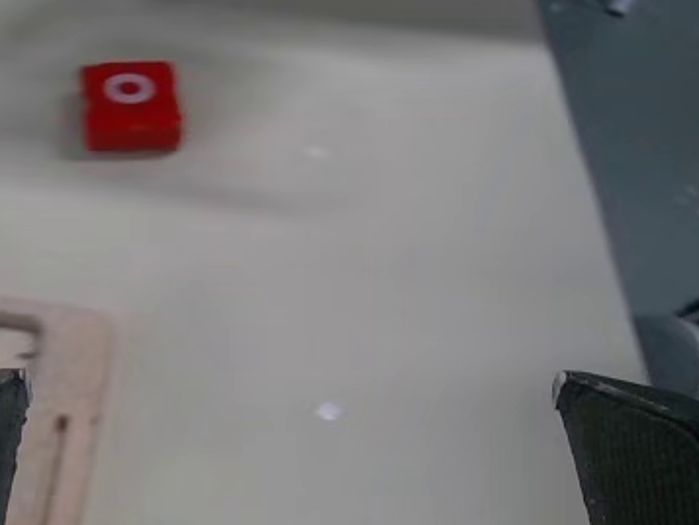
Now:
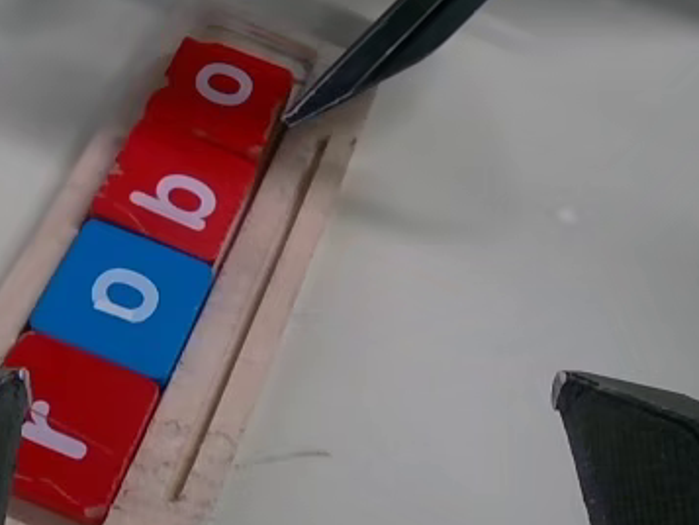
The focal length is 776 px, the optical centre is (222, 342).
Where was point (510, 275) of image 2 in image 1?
[283, 515]
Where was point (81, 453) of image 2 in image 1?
out of view
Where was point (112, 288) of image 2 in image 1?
out of view
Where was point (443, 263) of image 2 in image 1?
out of view
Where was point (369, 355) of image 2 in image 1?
out of view
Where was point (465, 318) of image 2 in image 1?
out of view
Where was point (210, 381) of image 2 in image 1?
out of view
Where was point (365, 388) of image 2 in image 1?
out of view
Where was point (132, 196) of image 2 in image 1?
out of view
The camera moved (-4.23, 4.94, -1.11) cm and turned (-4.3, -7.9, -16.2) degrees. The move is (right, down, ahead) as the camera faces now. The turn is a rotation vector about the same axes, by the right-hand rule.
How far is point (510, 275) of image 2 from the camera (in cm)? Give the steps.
Same point in image 1: (283, 515)
Lens distortion: small
With the camera's turn undone = (283, 515) rotated by (4.3, 7.9, 16.2) degrees = (346, 483)
Disparity in y = 483 - 275 = 208 px
Pixels from centre = 483 - 342 = 141 px
Depth = (focal length * move down - pixels from centre * move ahead) / disparity = (776 * 4.94 - 141 * (-1.11)) / 208 = (3833.44 - (-156.51)) / 208 = 3989.95 / 208 = 19.2 cm
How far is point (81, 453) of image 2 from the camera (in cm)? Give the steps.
Same point in image 1: out of view, so can't triangulate
Estimated depth: about 15.0 cm
